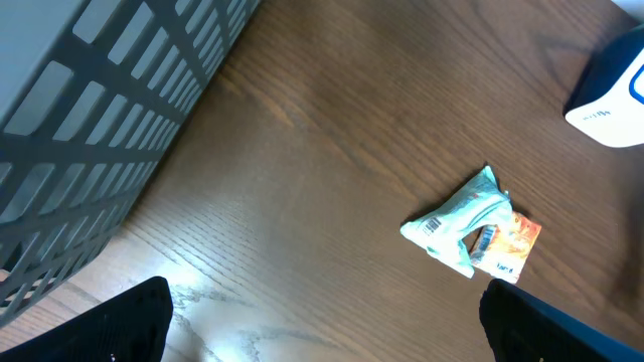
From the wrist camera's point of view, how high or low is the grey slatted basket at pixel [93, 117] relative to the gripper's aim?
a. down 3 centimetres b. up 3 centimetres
b
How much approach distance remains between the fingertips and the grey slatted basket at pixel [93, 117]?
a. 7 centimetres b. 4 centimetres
a
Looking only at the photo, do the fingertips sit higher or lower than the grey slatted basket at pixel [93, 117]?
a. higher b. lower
b
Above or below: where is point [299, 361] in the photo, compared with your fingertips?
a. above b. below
b
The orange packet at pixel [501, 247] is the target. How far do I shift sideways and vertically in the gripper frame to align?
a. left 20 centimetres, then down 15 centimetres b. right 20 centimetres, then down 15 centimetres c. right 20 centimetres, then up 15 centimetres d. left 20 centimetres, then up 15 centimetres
b
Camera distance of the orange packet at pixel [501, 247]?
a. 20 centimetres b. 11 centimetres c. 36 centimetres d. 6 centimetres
c
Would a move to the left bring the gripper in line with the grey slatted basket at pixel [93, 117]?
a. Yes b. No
a
